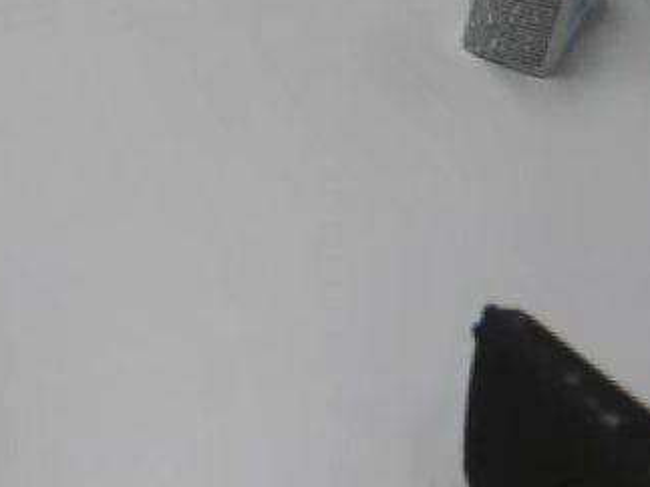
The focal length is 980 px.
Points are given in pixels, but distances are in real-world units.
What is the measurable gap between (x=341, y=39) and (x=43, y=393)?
207mm

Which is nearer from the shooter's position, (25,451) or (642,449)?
(642,449)

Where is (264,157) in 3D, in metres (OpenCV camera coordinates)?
(-0.025, -0.035, 0.410)

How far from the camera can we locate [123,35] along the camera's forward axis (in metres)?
0.45

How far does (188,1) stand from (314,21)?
6.2 cm

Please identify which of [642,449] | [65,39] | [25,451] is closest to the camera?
[642,449]

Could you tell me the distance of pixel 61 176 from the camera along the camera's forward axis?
0.40m

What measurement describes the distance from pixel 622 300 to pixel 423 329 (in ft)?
0.24

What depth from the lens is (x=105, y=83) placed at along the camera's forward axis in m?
0.43

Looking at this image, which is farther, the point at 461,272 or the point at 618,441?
the point at 461,272

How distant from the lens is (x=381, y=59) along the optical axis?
17.43 inches

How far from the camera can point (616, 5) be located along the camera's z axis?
0.47m

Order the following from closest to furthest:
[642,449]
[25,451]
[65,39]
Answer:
[642,449] < [25,451] < [65,39]

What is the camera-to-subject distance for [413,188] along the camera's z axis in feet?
1.33

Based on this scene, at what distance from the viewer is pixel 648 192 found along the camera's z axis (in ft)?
1.34

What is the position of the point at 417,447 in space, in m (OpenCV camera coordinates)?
(0.030, 0.067, 0.348)

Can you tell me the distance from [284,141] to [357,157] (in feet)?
0.10

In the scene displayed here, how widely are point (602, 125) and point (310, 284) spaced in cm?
14.5

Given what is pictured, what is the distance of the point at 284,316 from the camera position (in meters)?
0.37

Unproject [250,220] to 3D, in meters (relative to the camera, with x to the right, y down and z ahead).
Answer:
(-0.029, -0.009, 0.393)

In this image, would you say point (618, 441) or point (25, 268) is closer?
point (618, 441)

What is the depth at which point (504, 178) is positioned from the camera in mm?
410

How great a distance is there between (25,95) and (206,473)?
189mm
